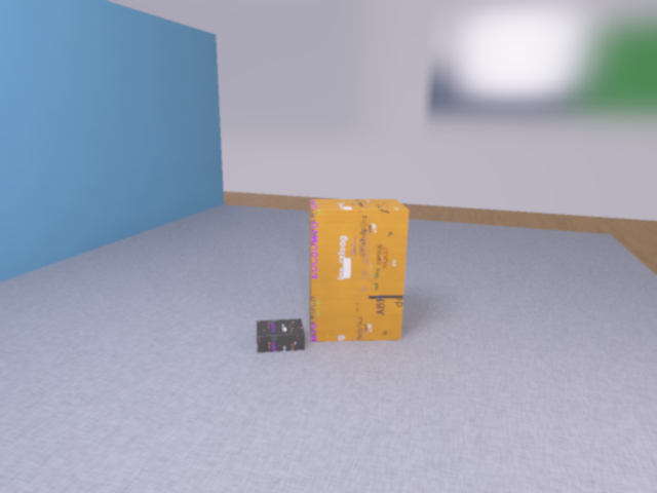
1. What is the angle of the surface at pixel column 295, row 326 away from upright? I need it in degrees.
around 90°
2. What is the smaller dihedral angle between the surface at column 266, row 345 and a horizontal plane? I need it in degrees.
around 90°
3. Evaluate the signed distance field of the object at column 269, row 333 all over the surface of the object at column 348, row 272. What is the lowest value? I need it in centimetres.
around 1 centimeter
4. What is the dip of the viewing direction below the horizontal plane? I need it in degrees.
around 16°
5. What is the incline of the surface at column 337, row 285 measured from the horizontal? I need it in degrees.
around 90°
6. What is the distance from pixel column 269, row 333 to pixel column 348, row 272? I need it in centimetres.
around 13 centimeters
